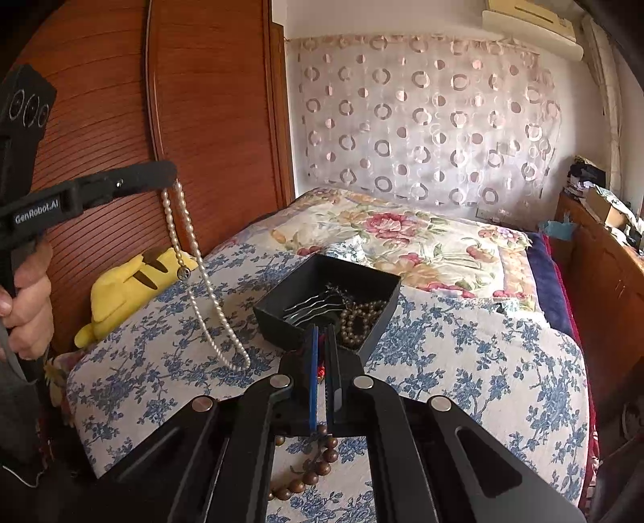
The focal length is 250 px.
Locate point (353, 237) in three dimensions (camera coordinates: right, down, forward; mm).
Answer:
(138, -145, 1050)

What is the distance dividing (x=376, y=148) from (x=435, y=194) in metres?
0.62

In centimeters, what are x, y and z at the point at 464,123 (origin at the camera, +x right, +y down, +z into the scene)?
(109.3, -112.4, 140.3)

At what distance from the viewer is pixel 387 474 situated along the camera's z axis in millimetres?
42

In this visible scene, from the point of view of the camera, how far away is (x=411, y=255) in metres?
0.93

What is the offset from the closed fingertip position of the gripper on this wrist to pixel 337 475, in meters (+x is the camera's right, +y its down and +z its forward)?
(0.013, 0.138, 0.029)

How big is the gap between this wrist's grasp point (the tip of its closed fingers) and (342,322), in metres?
0.16

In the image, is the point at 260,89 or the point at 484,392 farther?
the point at 260,89

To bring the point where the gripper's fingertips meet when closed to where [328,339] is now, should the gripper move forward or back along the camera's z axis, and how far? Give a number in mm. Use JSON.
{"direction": "back", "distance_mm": 22}

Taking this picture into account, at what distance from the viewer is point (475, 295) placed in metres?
0.70

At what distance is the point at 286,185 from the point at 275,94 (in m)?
0.62

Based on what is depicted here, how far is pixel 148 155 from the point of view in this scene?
67.4cm

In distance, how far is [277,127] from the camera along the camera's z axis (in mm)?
1209

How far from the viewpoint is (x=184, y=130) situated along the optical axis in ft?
2.45

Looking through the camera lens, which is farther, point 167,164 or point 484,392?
point 484,392

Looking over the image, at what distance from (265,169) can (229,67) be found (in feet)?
1.99

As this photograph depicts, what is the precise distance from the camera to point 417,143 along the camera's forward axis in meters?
1.68

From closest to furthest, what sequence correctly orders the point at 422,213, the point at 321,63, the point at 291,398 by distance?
the point at 291,398 → the point at 422,213 → the point at 321,63

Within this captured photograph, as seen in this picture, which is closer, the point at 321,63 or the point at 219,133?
the point at 219,133

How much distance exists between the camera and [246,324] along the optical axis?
316mm

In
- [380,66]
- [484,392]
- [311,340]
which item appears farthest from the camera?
[380,66]

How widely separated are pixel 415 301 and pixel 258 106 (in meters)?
1.24

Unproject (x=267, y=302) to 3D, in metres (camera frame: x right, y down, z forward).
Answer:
(-0.062, 0.036, 0.280)

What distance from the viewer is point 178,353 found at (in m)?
0.28

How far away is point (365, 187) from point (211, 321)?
204.5cm

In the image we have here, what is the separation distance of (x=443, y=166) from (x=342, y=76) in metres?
1.14

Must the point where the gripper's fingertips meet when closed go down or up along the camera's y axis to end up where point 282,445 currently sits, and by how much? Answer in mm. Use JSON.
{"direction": "down", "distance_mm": 123}
